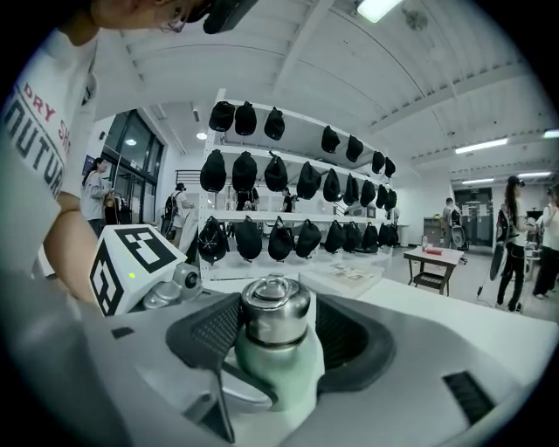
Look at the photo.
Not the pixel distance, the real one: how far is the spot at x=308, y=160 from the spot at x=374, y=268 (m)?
0.836 metres.
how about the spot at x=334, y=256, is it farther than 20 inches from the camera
Yes.
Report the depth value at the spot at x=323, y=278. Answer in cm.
36.0 centimetres.
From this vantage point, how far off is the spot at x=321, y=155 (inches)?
60.2 inches.
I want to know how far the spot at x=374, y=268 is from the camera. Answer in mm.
409 millimetres.
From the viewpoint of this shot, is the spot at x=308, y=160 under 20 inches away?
No.
